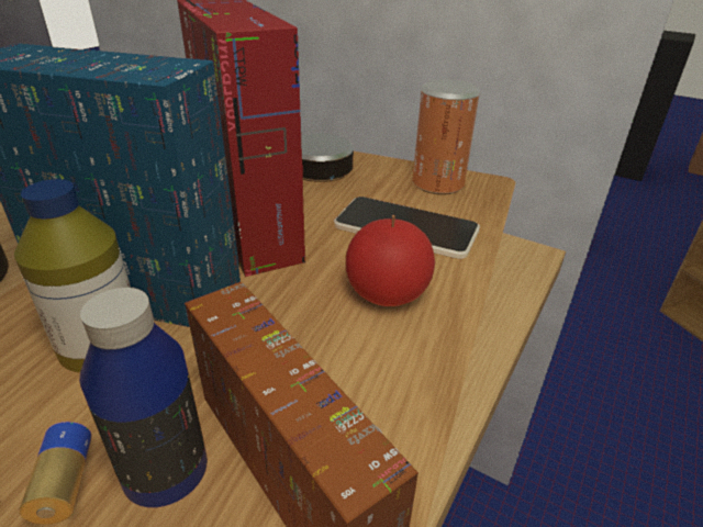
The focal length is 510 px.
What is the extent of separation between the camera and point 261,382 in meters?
0.259

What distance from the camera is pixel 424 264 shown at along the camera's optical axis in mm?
415

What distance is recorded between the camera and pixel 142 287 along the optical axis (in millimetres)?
408

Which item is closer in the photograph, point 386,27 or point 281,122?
point 281,122

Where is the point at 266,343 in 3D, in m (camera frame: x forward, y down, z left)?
(0.283, 0.044, 0.047)

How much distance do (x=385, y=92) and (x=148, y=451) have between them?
2.572 feet

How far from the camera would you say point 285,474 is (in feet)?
0.830

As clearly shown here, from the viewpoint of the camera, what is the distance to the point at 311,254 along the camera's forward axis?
51.5 centimetres

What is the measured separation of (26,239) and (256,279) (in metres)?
0.193

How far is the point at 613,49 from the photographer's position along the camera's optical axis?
0.708m

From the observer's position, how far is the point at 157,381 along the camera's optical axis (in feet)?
0.824

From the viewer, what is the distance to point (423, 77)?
868 mm

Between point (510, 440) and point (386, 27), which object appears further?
point (510, 440)

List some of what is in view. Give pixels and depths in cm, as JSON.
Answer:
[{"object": "bottle", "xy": [66, 265], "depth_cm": 32.8}, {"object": "box", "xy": [294, 421], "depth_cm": 24.1}]

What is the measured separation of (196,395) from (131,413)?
0.116 m

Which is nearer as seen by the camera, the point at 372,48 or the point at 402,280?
the point at 402,280

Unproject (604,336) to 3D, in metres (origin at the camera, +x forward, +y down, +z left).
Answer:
(1.707, 0.243, -0.841)

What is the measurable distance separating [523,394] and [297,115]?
0.883 metres
